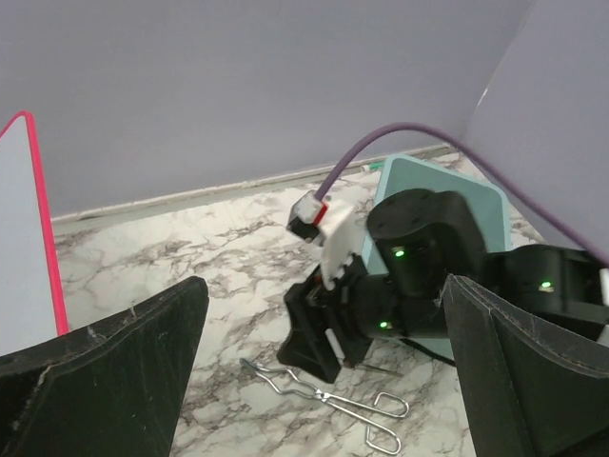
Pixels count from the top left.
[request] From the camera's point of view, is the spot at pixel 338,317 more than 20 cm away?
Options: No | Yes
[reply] Yes
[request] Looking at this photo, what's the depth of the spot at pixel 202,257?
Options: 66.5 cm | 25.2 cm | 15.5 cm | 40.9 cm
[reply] 66.5 cm
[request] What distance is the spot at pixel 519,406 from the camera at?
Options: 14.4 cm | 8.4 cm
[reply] 8.4 cm
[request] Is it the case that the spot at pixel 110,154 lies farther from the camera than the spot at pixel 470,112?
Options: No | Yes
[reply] No
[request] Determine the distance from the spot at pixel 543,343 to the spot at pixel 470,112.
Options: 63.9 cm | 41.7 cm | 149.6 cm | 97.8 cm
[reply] 97.8 cm
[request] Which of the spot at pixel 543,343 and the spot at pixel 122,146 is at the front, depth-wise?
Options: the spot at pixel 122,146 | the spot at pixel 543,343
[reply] the spot at pixel 543,343
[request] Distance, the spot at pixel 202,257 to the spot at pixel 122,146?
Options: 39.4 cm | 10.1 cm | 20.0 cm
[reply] 20.0 cm
